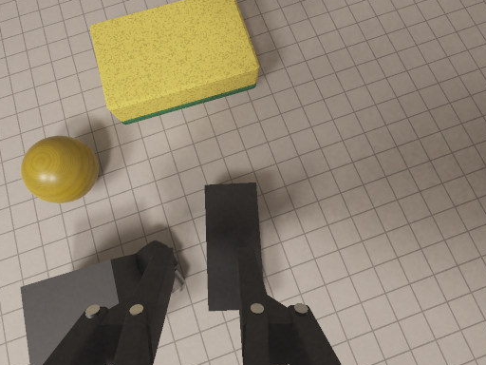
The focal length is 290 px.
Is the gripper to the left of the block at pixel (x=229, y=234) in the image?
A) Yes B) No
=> A
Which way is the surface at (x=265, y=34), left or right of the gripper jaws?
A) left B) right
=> B
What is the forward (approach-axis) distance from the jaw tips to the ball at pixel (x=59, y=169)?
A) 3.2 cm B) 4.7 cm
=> A
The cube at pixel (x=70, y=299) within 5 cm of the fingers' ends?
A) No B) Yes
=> A
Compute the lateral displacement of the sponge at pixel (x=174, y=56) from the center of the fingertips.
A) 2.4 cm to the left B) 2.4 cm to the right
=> A
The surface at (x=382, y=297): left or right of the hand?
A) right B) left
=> A
